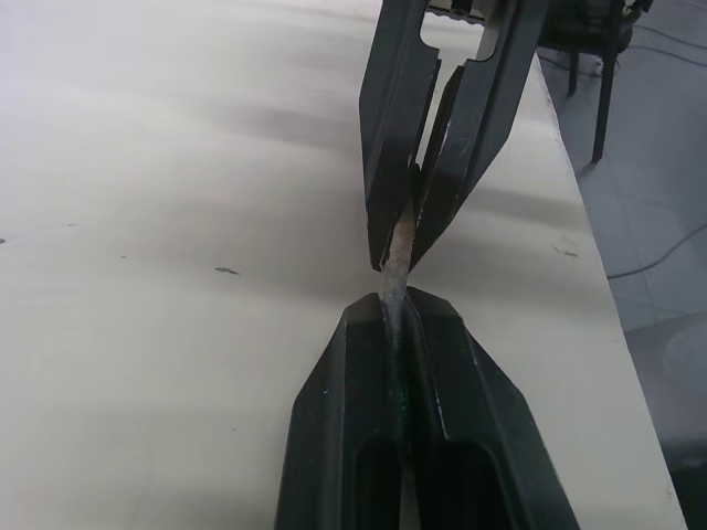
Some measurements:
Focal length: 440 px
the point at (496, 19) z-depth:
9 cm
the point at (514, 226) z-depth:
13 cm
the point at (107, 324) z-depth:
10 cm
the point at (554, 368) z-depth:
10 cm
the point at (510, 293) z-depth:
12 cm
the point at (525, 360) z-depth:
10 cm
